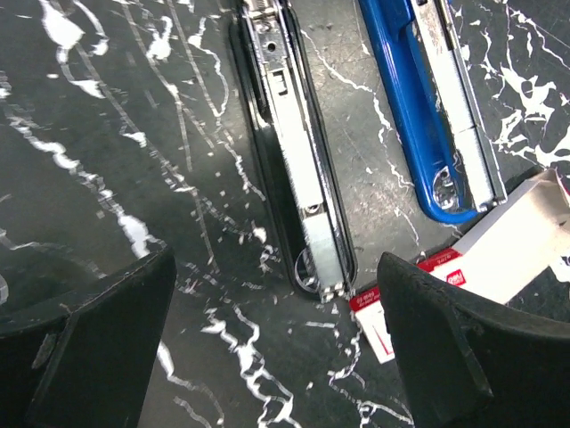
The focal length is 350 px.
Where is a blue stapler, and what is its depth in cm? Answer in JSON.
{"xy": [448, 151], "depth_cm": 16.7}
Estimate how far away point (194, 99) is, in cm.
18.2
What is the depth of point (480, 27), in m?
0.182
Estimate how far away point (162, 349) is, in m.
0.207
